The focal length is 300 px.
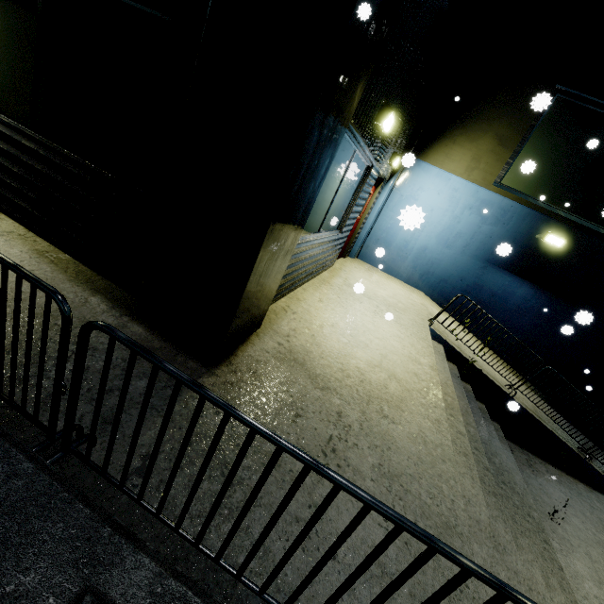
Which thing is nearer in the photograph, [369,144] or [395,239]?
[369,144]

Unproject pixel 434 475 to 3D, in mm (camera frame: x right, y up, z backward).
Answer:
(1213, -1585, -2764)

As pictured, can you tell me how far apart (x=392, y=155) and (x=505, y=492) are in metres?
7.07

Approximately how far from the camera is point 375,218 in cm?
962

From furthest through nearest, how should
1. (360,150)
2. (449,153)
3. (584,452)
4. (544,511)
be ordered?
(449,153) > (584,452) > (544,511) > (360,150)

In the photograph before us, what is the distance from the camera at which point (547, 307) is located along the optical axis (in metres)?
9.12

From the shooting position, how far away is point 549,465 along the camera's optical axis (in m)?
6.79

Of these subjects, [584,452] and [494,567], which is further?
[584,452]

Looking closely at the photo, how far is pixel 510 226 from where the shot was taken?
8914 mm

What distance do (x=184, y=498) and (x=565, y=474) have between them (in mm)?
8717

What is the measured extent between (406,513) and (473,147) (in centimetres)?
977

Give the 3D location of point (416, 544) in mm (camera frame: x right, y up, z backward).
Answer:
(796, -1680, -2096)

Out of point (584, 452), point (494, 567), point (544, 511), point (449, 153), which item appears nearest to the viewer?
point (494, 567)

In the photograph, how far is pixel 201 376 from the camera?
2625mm

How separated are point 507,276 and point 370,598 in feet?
32.5

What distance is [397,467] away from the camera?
2.65 m

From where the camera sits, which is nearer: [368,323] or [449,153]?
[368,323]

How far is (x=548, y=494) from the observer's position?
5.82 m

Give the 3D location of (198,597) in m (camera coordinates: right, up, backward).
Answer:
(-0.37, -1.06, -1.08)

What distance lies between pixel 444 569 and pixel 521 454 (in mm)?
6320

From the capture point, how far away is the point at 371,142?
192 inches

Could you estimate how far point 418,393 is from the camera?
13.1 feet

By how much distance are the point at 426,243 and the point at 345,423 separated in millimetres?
8335
